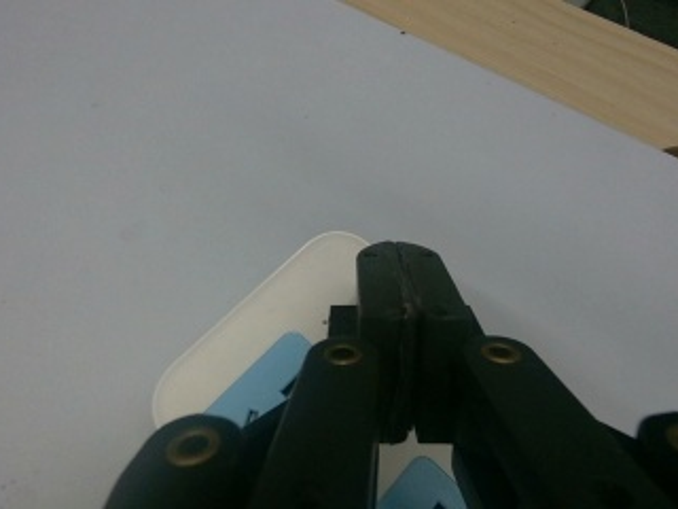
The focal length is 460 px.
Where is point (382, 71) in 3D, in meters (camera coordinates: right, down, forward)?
(0.018, -0.077, 0.194)

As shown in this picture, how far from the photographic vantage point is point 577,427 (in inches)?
2.15

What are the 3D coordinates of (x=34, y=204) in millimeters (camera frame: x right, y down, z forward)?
(-108, -18, 166)

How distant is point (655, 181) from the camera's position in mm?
167

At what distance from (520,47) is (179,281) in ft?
0.62

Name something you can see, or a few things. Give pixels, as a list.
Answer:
- strip (255, 319)

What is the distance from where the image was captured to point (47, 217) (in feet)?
0.54

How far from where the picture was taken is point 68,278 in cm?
15.3

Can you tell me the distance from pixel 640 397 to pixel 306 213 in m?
0.12

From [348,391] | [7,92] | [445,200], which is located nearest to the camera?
[348,391]

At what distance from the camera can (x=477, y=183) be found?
0.17 m

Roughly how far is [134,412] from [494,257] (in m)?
0.12

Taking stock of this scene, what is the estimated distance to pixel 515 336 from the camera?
143mm

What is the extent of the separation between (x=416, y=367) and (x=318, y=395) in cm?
2.2

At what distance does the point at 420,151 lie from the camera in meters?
0.17

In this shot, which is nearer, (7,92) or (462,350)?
(462,350)

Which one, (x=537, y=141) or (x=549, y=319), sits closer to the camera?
(x=549, y=319)

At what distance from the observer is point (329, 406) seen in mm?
61
